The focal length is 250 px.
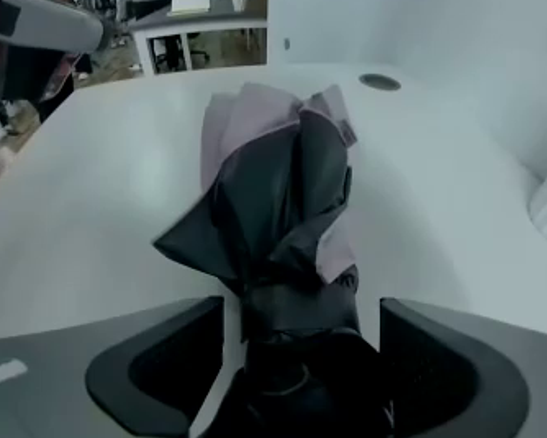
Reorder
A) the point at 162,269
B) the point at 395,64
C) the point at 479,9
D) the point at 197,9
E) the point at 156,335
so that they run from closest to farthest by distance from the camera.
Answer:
the point at 156,335 < the point at 162,269 < the point at 479,9 < the point at 395,64 < the point at 197,9

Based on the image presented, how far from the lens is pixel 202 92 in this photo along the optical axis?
0.304 metres

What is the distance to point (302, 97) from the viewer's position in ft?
0.950

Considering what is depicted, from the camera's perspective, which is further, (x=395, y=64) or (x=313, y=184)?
(x=395, y=64)

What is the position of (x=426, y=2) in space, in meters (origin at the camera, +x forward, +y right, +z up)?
(0.258, 0.242, 0.341)

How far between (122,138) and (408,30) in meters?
0.483

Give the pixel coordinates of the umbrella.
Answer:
[277, 199]

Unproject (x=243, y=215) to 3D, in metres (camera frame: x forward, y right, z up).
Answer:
(0.111, -0.014, 0.001)

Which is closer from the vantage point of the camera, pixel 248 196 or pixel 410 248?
pixel 248 196

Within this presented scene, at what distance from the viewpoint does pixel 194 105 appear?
0.281 metres

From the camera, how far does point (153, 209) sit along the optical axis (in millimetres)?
182

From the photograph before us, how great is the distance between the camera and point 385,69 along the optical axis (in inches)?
14.37

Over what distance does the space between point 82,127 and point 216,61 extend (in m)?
2.587

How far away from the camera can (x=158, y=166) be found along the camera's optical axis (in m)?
0.212

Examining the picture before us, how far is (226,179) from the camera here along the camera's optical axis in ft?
0.376

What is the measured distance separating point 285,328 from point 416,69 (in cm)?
45.6

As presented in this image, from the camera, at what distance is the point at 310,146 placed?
0.118 meters

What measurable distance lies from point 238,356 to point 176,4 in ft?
4.934
